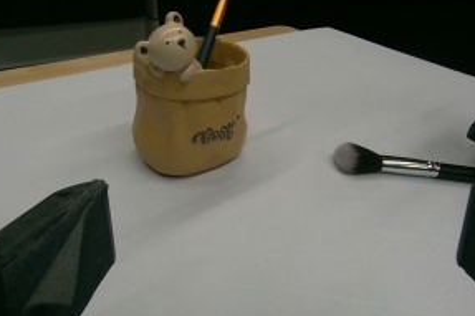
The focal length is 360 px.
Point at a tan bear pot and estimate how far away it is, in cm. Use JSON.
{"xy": [189, 103], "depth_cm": 22.5}
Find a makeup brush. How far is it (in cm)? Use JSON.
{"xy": [427, 167], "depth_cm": 28.0}
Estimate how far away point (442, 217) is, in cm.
24.9
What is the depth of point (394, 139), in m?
0.332
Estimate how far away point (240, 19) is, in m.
1.502
